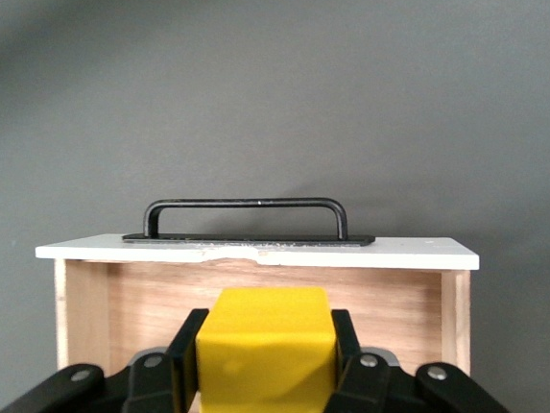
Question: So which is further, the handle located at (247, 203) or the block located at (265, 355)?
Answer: the handle

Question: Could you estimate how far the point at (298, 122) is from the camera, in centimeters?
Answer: roughly 41.7 centimeters

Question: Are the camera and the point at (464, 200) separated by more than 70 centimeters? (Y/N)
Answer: N

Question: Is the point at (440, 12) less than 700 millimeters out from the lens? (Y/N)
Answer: Y

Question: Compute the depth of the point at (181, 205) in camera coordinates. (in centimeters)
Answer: roughly 29.9 centimeters

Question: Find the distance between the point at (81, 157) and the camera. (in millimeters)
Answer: roughly 483 millimeters

